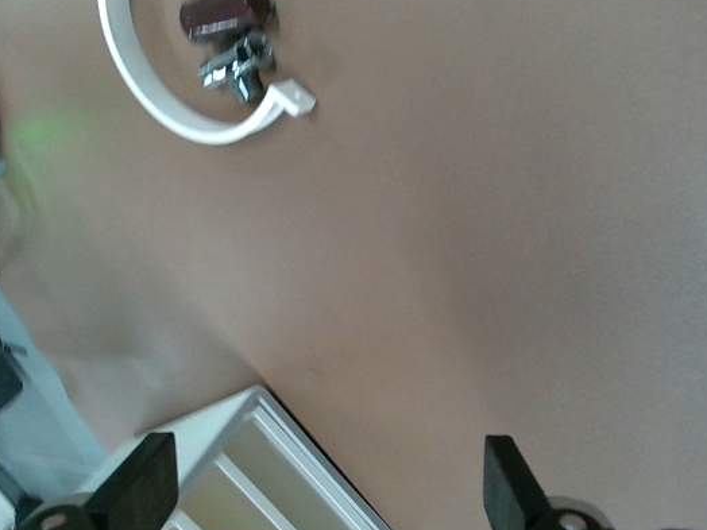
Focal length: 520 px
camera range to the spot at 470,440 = 19 in
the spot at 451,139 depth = 13 in
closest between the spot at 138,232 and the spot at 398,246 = The spot at 398,246
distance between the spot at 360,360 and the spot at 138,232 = 10 in
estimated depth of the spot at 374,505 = 24 in
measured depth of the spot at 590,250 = 13 in
